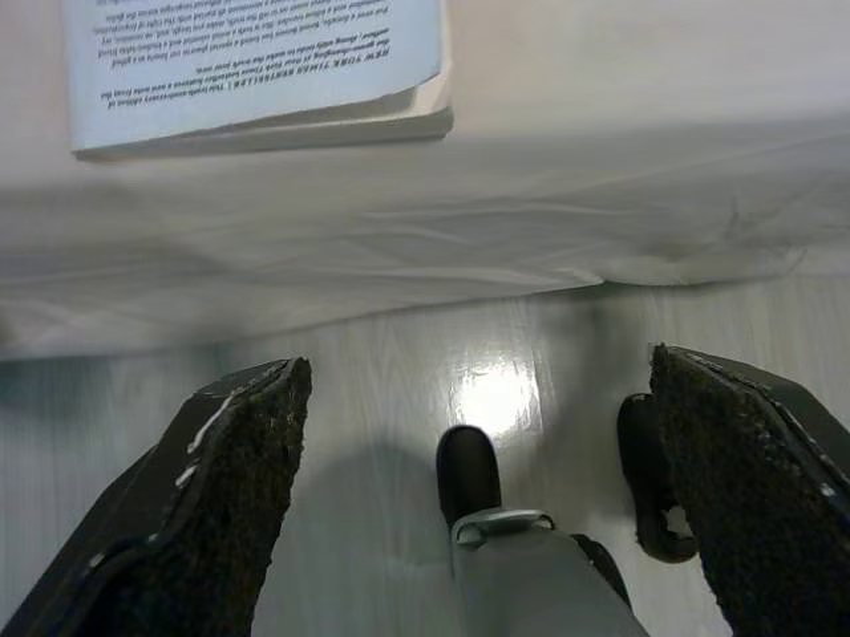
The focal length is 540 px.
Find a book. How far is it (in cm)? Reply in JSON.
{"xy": [254, 67], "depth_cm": 20.3}
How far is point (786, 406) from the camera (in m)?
0.072
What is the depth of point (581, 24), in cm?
21.4
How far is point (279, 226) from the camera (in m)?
0.251
